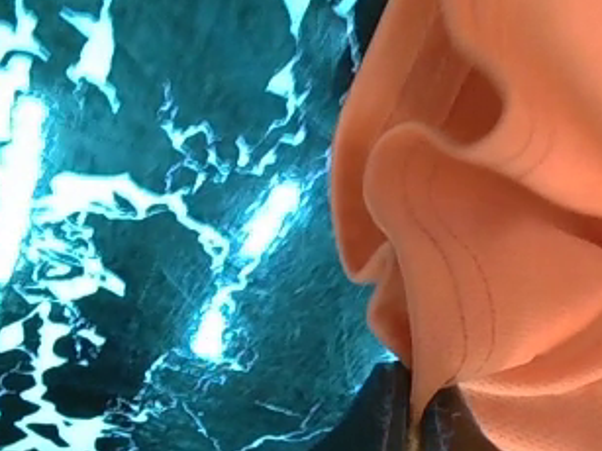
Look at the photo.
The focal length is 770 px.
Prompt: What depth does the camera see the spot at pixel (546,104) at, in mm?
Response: It's roughly 152 mm from the lens.

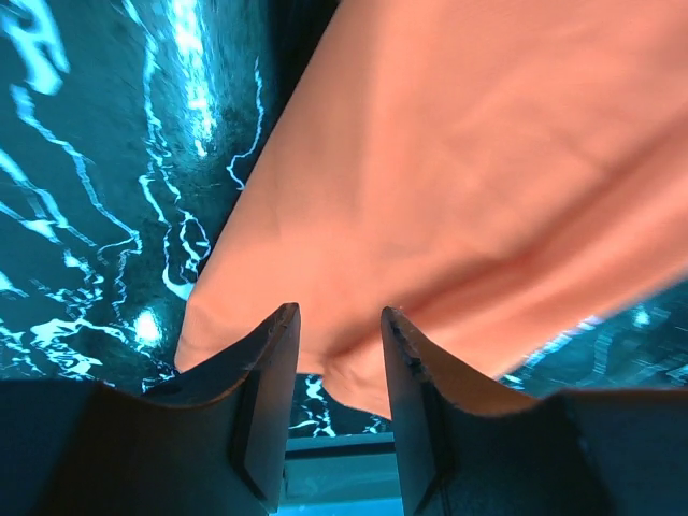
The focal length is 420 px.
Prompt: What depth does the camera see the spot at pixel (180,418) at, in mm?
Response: It's roughly 45 mm from the lens.

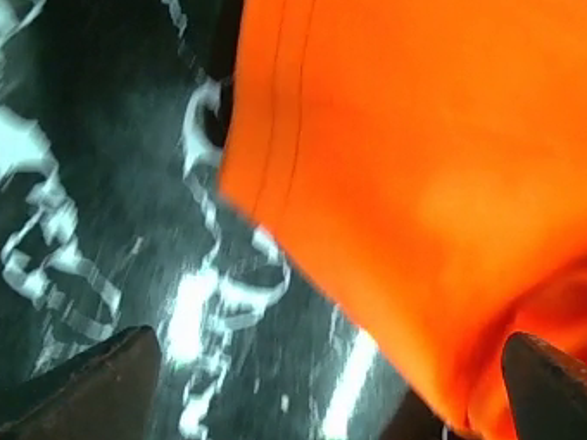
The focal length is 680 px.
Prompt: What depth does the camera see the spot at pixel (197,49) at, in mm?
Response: It's roughly 150 mm from the lens.

